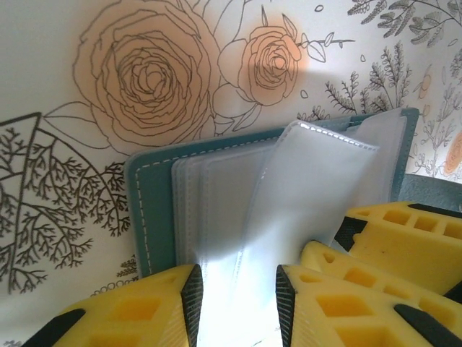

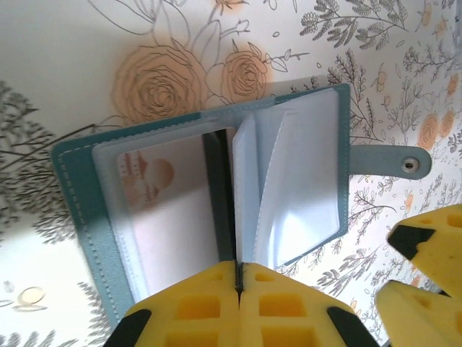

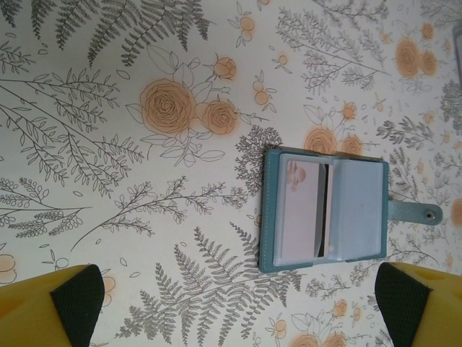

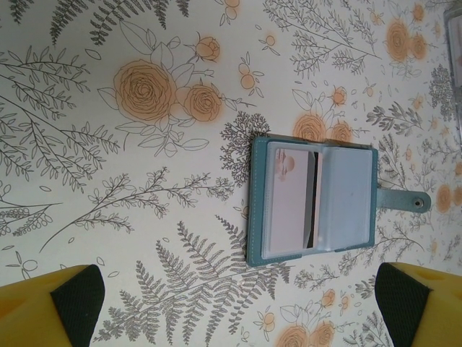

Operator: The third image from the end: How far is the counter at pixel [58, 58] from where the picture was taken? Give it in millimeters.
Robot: around 91 millimetres
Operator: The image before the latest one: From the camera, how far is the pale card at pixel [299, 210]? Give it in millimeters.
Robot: around 247 millimetres
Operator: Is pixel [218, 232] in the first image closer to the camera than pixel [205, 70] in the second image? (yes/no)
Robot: yes
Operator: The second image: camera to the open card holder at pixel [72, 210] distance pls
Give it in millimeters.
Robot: around 102 millimetres
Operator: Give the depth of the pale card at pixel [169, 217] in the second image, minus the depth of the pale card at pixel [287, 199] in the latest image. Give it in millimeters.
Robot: -119 millimetres
